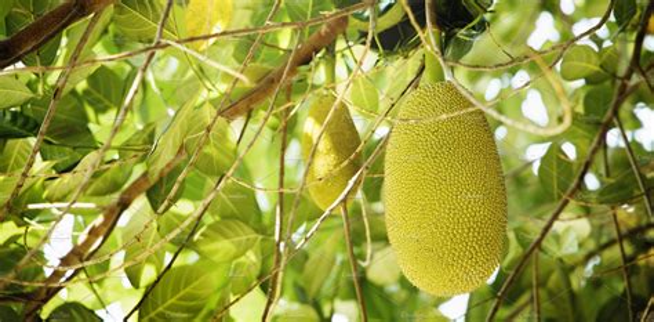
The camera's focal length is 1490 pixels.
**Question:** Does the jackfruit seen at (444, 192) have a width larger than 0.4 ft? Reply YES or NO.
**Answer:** YES.

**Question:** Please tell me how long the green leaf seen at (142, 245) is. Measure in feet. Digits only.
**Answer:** 0.6

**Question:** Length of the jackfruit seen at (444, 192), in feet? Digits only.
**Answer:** 1.1

